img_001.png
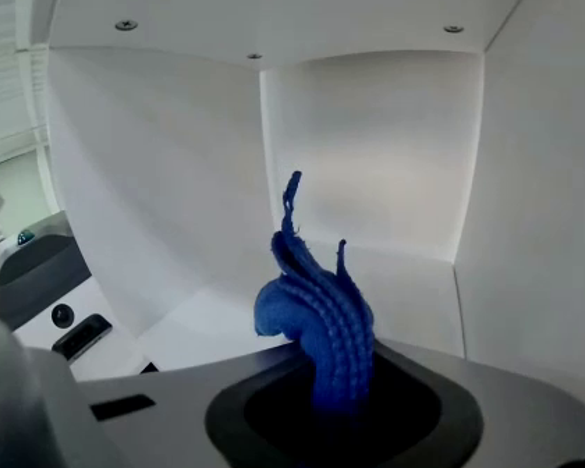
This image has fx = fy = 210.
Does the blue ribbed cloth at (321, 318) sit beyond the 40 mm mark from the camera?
Yes
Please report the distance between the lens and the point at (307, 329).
90 mm
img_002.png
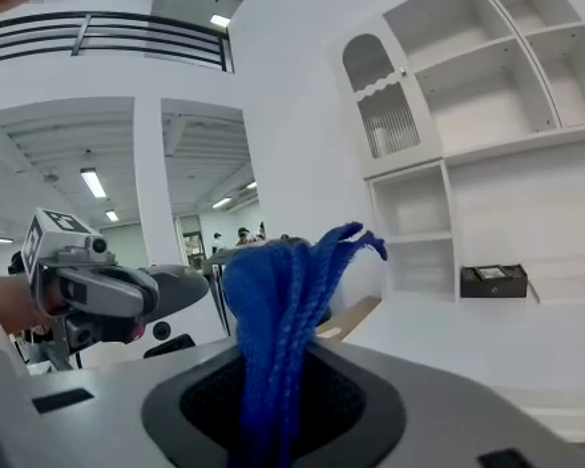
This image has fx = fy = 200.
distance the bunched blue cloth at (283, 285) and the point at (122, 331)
207 mm
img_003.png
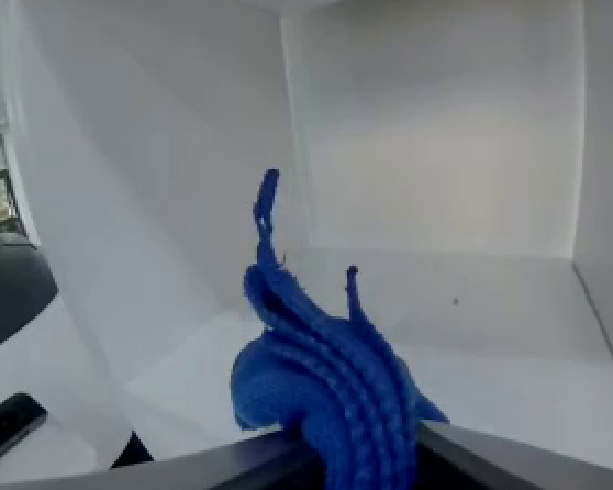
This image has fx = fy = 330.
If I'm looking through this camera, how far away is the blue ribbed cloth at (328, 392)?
89 mm
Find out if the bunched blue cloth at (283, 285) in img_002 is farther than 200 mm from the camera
No
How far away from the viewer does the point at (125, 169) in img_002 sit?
2299 mm
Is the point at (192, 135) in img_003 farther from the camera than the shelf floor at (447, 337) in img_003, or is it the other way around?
The point at (192, 135) in img_003
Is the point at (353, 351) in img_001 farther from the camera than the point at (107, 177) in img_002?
No
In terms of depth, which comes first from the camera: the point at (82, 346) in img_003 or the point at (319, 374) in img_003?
The point at (319, 374) in img_003
